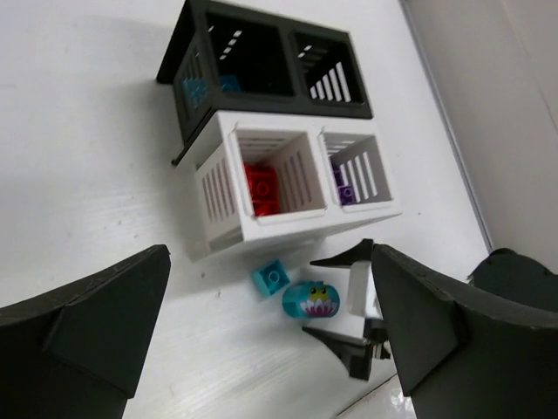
From where the picture was taken, the spot at pixel x=319, y=385 is about 405 mm away.
The distance of the spot at pixel x=323, y=284 from the spot at pixel x=446, y=361 is about 366 mm.
Taking depth into account, the spot at pixel x=53, y=92 and the spot at pixel x=301, y=197 are 264 mm apart.
